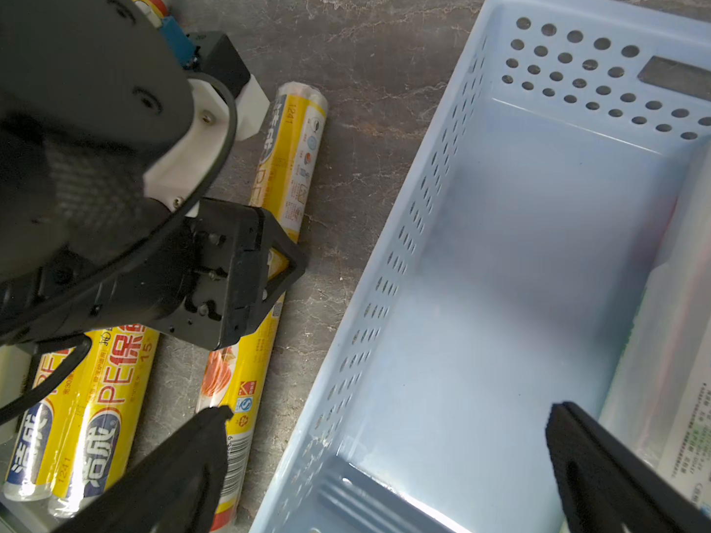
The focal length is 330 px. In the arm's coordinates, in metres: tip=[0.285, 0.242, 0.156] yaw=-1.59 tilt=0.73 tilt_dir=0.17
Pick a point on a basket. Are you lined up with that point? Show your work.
Basket: at (485, 325)
Spot straight below the gripper: (420, 376)
Error right in the picture ≈ 0.047 m
Error up in the picture ≈ 0.033 m
Picture right, in the arm's axes = (cos(yaw), sin(yaw)) = (cos(-1.59), sin(-1.59)) = (-0.019, -1.000)
Picture up, in the arm's axes = (-sin(yaw), cos(yaw)) = (1.000, -0.019)
Move = error right × picture right + error up × picture up = 0.047 × (-0.019, -1.000) + 0.033 × (1.000, -0.019) = (0.032, -0.048) m
Target = tip + move = (0.285, 0.242) + (0.032, -0.048) = (0.317, 0.194) m
Length of the move = √(0.032² + (-0.048)²) = 0.058 m
Lined up (within 0.02 m)? 0.058 ≥ 0.02, so no
